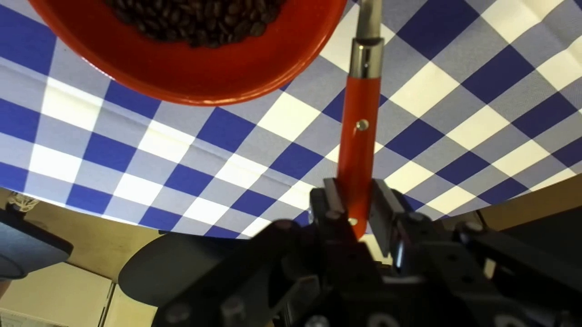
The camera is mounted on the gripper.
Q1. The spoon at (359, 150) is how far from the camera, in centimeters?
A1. 15.0 centimetres.

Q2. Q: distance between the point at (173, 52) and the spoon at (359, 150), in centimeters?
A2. 14.6 centimetres.

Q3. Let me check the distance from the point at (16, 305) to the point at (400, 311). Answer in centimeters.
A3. 262.6 centimetres.

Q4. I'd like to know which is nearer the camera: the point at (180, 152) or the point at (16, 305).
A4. The point at (180, 152).

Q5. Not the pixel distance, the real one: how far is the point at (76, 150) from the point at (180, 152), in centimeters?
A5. 9.8 centimetres.

